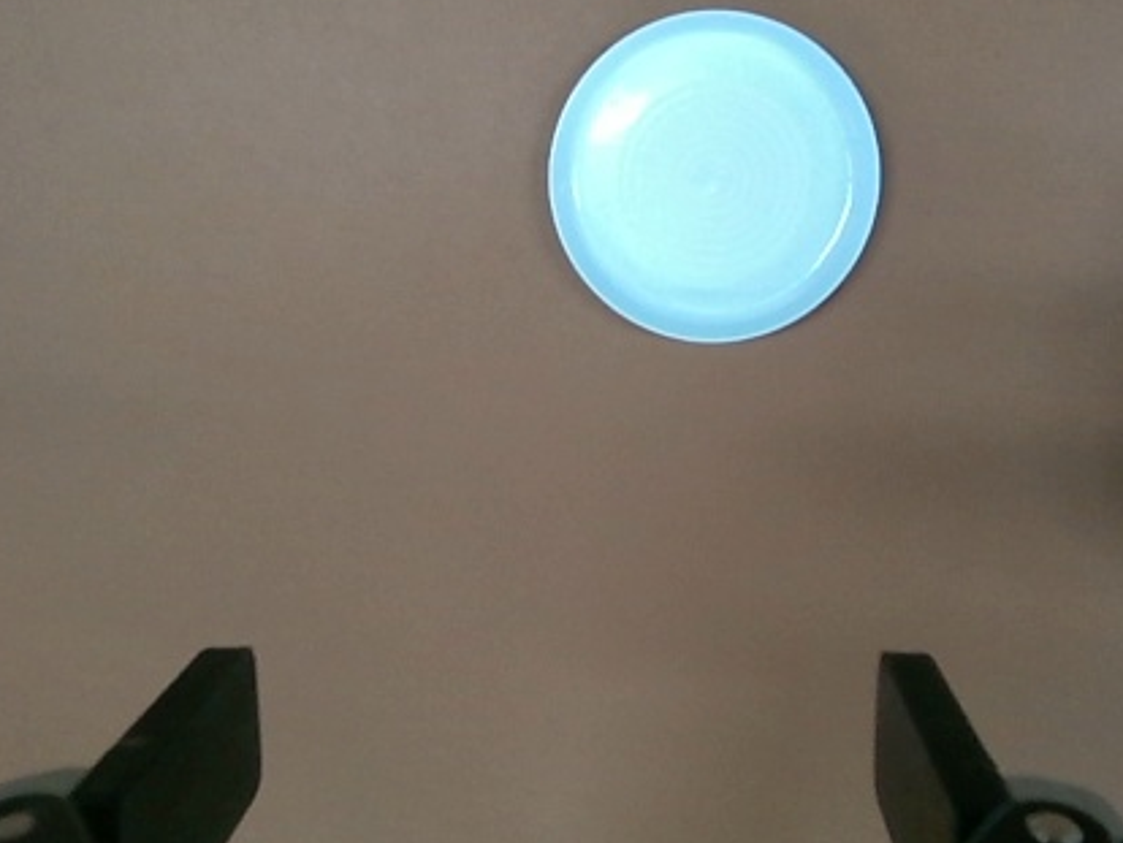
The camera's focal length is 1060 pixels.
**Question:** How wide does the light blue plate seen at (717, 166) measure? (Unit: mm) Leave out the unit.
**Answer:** 184

